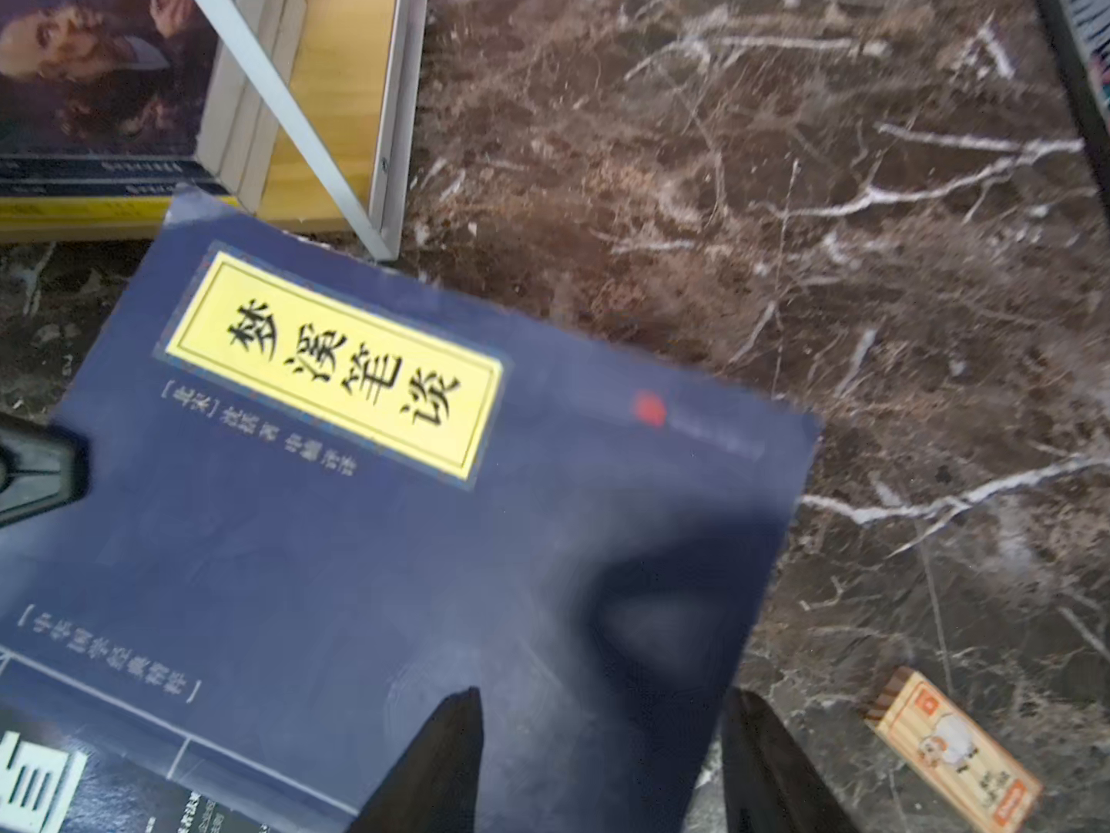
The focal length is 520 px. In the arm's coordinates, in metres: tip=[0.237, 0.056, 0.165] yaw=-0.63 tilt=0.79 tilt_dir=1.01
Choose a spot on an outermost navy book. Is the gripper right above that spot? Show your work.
Outermost navy book: at (411, 498)
Where the gripper would land: (601, 690)
Gap right in the picture ≈ -0.050 m
Gap up in the picture ≈ 0.044 m
Picture right, in the arm's axes = (cos(yaw), sin(yaw)) = (cos(-0.63), sin(-0.63)) = (0.808, -0.589)
Picture up, in the arm's axes = (-sin(yaw), cos(yaw)) = (0.589, 0.808)
Move = gap right * picture right + gap up * picture up = -0.050 * (0.808, -0.589) + 0.044 * (0.589, 0.808) = (-0.014, 0.065) m
New position = tip + move = (0.237, 0.056) + (-0.014, 0.065) = (0.223, 0.121) m
Distance to move = sqrt((-0.014)^2 + 0.065^2) = 0.066 m
Lined up (within 0.02 m)? 0.066 >= 0.02, so no
